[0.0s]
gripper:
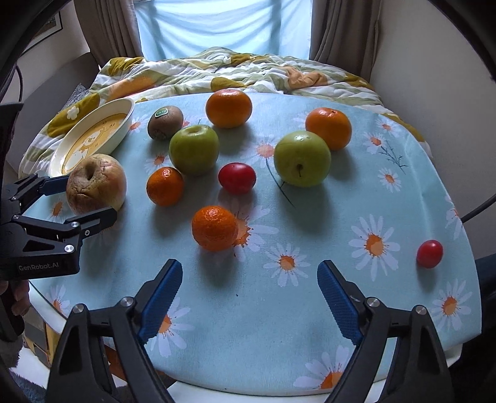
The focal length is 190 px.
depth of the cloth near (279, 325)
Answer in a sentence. The distance between the lens and the cloth near (279, 325) is 4.9 in.
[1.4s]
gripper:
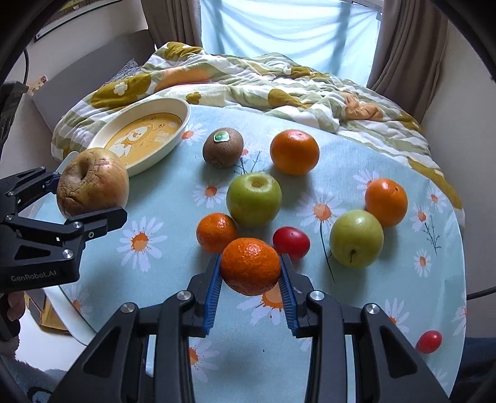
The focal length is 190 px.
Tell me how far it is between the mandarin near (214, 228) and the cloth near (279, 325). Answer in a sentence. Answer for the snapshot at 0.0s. In the real scene, the mandarin near (214, 228) and the cloth near (279, 325) are separated by 3.5 in, point to point.
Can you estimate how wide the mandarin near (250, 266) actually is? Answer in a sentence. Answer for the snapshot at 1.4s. Measured across, the mandarin near (250, 266) comes to 1.4 in.
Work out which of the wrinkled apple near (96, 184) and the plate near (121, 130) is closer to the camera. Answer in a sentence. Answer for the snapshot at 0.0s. For the wrinkled apple near (96, 184) versus the plate near (121, 130), closer to the camera is the wrinkled apple.
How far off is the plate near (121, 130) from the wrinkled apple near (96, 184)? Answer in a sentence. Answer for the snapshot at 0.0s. Between the wrinkled apple near (96, 184) and the plate near (121, 130), the distance is 4.9 in.
